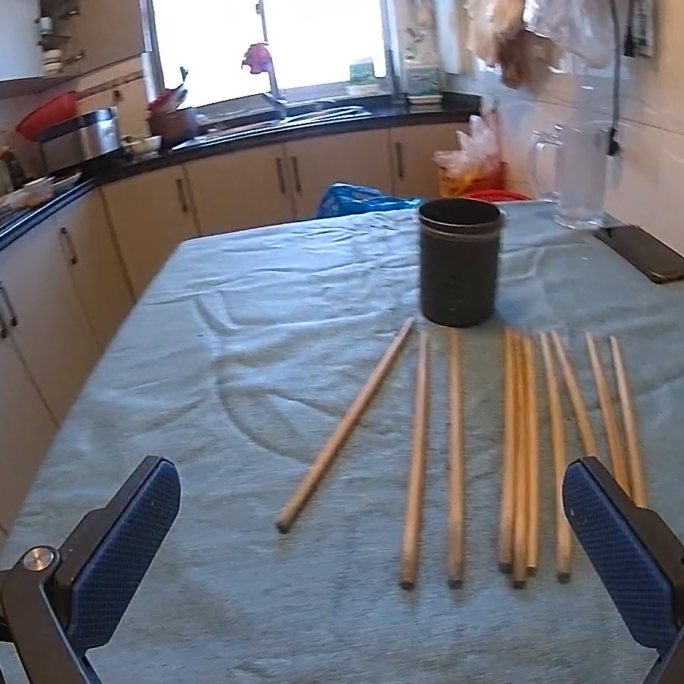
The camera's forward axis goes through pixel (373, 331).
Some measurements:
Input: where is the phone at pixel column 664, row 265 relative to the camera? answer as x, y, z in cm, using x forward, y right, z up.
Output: (46.5, 35.4, 7.7)
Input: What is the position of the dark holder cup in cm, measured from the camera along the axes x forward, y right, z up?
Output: (35.5, 7.0, 8.1)
